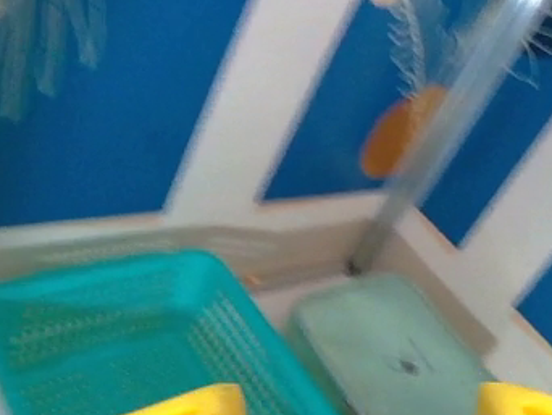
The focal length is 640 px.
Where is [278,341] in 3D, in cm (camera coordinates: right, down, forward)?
(0.4, 13.6, 66.0)

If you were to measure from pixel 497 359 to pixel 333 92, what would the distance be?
452 mm

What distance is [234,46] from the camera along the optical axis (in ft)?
1.983

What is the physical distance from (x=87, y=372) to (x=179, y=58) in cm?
33.1

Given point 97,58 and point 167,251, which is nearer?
point 97,58

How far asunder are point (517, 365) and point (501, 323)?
6.0 cm

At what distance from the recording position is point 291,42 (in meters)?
0.640

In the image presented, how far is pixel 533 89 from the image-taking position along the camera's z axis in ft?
2.634

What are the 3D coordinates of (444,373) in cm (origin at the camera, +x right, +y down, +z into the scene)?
(20.3, 19.9, 75.1)

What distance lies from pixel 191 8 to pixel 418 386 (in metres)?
0.476

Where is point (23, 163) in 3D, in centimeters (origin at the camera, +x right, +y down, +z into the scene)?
(-21.6, -3.8, 57.2)

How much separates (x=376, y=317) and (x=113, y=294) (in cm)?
31.2

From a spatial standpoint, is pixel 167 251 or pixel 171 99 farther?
pixel 167 251

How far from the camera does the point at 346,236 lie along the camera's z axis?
996 millimetres

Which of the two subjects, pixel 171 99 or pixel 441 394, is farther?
pixel 441 394

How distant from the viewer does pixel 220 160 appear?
2.320 feet

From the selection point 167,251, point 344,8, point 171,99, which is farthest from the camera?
point 167,251

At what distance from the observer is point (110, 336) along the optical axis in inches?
27.54

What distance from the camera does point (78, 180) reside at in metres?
0.618

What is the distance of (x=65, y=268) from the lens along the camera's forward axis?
0.627 metres

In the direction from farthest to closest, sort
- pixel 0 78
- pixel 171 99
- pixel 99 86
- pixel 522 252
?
1. pixel 522 252
2. pixel 171 99
3. pixel 99 86
4. pixel 0 78

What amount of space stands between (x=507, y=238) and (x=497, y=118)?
0.545ft

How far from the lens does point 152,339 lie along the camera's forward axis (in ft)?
2.399
